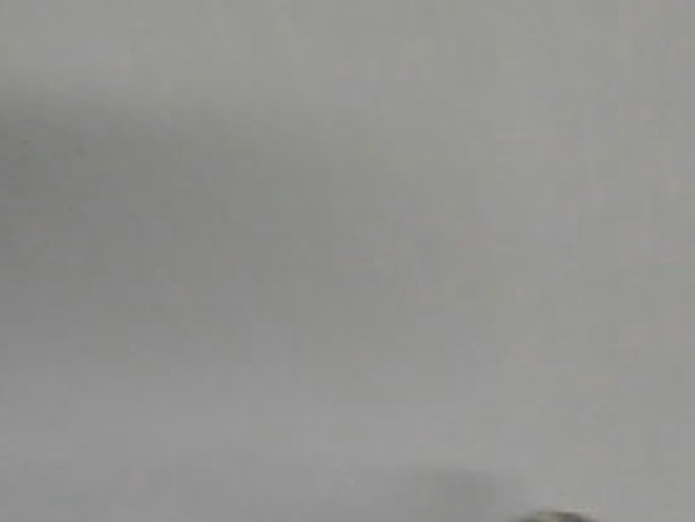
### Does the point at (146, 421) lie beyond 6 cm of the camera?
yep

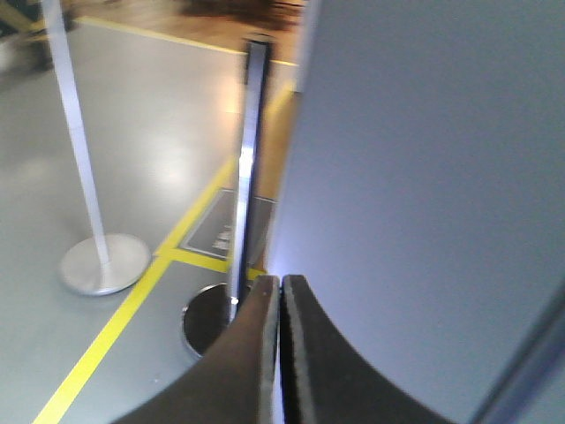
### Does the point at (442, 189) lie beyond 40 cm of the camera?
yep

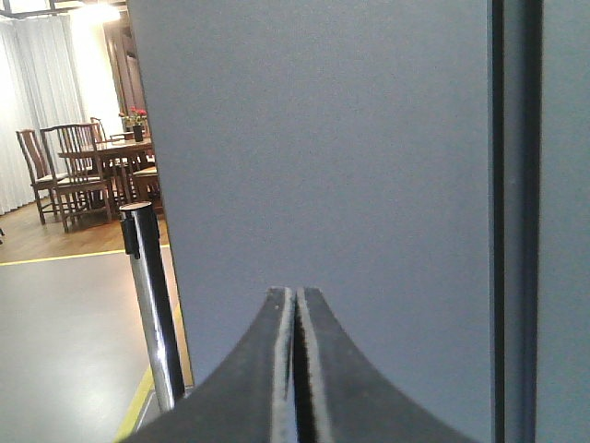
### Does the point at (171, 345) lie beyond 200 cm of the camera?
nope

